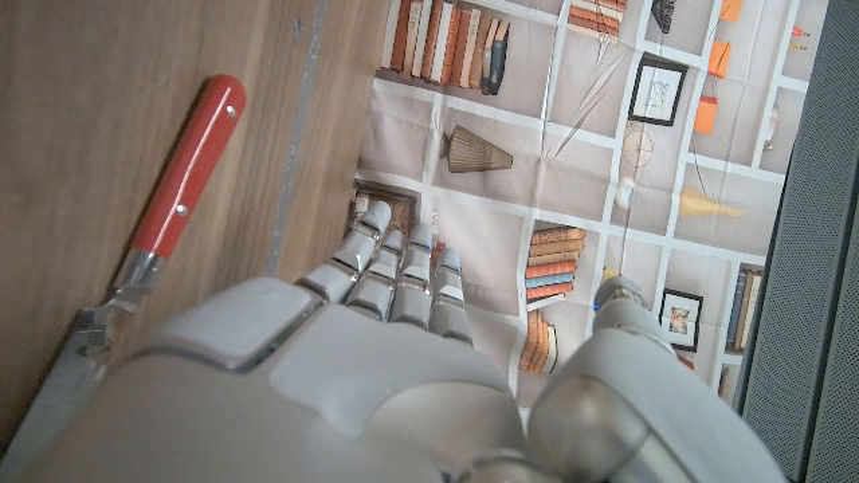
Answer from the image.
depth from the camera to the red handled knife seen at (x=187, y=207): 13.5 centimeters.
